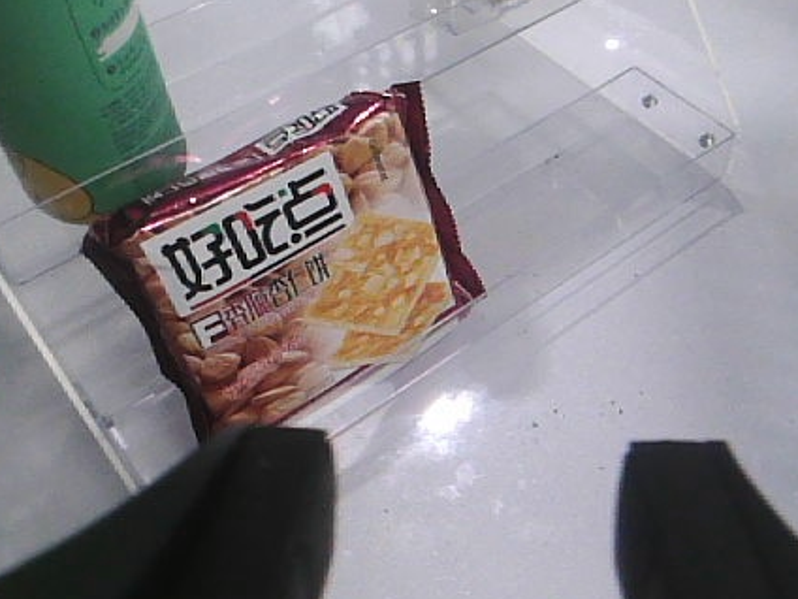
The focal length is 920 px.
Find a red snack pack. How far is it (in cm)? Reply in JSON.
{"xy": [296, 266], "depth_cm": 37.1}
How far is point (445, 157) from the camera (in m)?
0.54
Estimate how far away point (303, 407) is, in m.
0.40
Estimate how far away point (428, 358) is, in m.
0.45
